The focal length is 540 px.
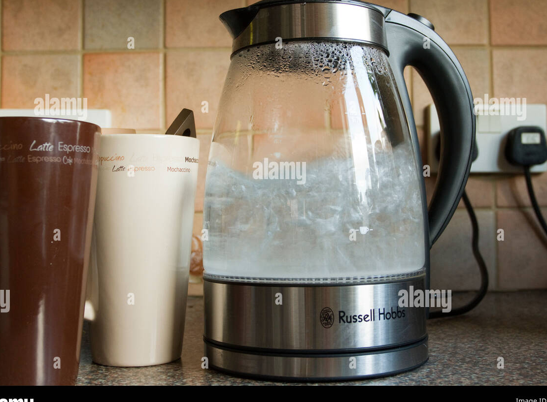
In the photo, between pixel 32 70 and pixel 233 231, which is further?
pixel 32 70

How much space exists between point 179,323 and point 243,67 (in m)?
0.23

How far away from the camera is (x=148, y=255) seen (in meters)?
0.44

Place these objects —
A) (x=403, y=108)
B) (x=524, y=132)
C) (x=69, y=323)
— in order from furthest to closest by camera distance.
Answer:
1. (x=524, y=132)
2. (x=403, y=108)
3. (x=69, y=323)

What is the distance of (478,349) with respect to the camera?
490 millimetres

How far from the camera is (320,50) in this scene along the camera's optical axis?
430 millimetres

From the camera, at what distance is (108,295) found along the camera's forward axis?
444 mm

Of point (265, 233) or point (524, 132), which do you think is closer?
point (265, 233)

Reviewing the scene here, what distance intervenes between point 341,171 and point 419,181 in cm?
9

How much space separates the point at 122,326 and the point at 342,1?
31 centimetres

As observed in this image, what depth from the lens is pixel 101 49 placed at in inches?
32.3

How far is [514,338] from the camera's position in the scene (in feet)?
1.74

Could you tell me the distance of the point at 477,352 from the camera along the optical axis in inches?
18.9

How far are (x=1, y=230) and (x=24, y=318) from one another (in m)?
0.06

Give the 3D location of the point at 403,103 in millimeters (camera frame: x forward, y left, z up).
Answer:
(469, -113, 86)

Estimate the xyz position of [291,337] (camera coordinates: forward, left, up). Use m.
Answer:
(0.39, -0.01, -0.10)

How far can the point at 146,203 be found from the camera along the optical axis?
1.43 feet

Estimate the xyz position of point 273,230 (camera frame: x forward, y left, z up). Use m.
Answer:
(0.41, 0.00, -0.02)

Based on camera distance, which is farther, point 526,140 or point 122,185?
point 526,140

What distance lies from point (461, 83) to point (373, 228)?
0.54 ft

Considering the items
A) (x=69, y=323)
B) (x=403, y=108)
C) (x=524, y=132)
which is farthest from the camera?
(x=524, y=132)

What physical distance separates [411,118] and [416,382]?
22 centimetres

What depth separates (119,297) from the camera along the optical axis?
441mm
